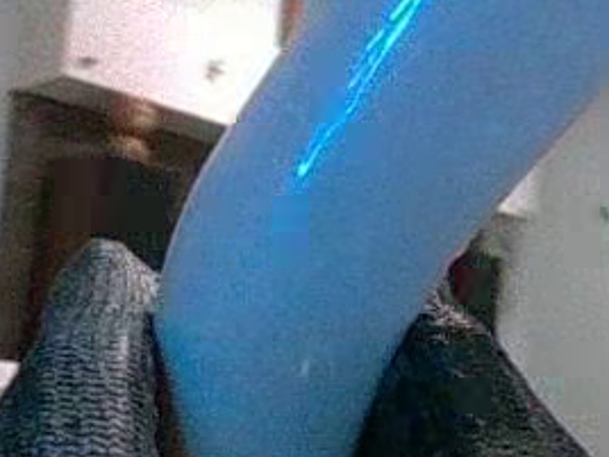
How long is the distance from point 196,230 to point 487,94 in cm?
2.6

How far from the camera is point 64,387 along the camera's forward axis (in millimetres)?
68

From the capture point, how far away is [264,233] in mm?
74

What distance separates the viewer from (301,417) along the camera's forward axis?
0.248 ft

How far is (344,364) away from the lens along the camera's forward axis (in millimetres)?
76

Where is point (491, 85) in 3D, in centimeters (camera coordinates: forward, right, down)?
(7.4, 1.4, -1.1)

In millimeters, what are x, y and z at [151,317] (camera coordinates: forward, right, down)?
(83, -14, 8)

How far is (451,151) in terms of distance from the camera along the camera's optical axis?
7.4 cm

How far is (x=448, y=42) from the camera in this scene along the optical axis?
0.072m

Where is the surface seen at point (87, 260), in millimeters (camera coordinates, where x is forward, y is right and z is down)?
(95, -23, 3)

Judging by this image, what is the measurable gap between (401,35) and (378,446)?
0.105 feet

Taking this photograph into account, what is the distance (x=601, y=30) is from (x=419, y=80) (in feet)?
0.049

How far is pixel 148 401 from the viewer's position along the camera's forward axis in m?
0.071

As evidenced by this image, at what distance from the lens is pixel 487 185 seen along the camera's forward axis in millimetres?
77

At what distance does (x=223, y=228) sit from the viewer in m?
0.076
